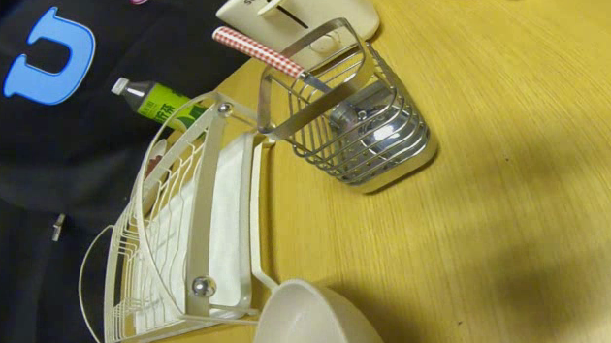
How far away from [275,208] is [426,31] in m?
0.263

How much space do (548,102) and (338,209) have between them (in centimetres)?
17.8

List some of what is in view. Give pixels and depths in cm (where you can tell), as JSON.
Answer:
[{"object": "metal wire basket", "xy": [358, 125]}, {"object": "wooden table", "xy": [577, 178], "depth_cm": 12.8}, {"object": "white wire dish rack", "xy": [178, 227]}, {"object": "red-and-white checked handle", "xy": [258, 50], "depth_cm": 22.1}, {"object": "green-labelled bottle", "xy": [155, 99], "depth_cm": 46.1}]

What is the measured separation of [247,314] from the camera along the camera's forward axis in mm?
244

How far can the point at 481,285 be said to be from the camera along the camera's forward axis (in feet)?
0.449

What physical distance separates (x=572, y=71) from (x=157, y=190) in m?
0.677

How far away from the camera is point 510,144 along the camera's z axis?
168mm

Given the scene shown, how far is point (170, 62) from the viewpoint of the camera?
67.4 centimetres

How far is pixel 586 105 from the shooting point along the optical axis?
14.3cm

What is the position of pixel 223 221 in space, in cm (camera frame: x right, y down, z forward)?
(-9.3, 5.9, 34.7)

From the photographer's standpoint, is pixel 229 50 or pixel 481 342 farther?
pixel 229 50

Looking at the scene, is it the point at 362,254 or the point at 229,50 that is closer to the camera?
the point at 362,254

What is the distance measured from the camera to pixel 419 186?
200 mm

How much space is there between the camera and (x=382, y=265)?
0.617 ft

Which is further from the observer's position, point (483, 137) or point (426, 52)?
point (426, 52)

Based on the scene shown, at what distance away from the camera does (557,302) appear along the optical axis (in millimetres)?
103

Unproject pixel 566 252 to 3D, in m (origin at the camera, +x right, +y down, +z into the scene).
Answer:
(0.128, 0.039, 0.113)

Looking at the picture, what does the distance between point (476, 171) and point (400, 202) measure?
0.184ft
